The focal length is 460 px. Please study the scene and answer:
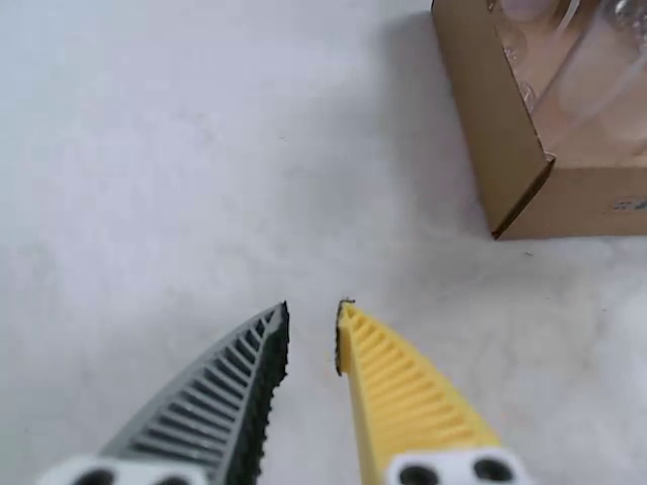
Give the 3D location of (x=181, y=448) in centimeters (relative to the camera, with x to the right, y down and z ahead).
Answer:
(-2.5, 3.6, 8.2)

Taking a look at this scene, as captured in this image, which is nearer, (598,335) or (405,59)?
(598,335)

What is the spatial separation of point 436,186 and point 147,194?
13.5 centimetres

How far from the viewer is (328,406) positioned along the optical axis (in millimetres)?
169

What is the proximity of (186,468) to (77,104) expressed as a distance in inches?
8.81

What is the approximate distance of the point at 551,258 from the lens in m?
0.199

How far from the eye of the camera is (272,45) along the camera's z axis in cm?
26.8

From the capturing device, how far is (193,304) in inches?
7.29

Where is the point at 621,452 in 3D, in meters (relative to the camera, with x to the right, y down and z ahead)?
(0.106, 0.073, 0.162)

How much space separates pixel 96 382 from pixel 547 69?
264 millimetres

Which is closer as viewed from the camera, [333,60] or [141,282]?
[141,282]

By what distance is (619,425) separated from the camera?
16.6 cm

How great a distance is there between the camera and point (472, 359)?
177 mm

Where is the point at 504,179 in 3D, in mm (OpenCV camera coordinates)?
(75, -28, 191)

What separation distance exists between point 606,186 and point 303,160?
129 mm

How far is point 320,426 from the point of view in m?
0.166

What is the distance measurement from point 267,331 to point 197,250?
0.296 feet

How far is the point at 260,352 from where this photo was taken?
111 millimetres

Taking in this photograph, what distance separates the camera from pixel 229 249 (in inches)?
7.82

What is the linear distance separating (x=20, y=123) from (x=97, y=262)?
0.097 m

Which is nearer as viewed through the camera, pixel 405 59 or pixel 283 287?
pixel 283 287
